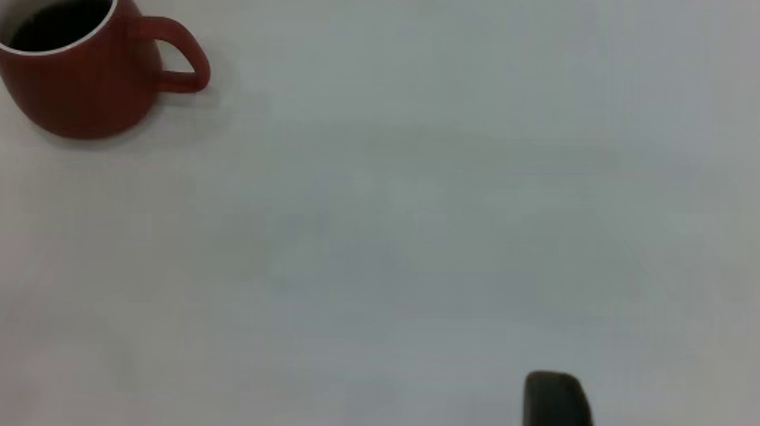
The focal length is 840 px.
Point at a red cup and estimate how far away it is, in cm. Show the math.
Pixel: (89, 88)
Opposite edges: (6, 83), (140, 12)
Apparent size = √((140 − 6)² + (83 − 12)²) = 152 px
Physical size ≈ 8.9 cm
Distance from the camera = focal length × physical size ÷ apparent size = 840 × 8.9 ÷ 152 = 49.2 cm
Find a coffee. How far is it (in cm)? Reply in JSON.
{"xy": [59, 25], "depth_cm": 55.3}
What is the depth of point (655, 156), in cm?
56.4
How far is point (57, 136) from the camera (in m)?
0.561
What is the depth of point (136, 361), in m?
0.489
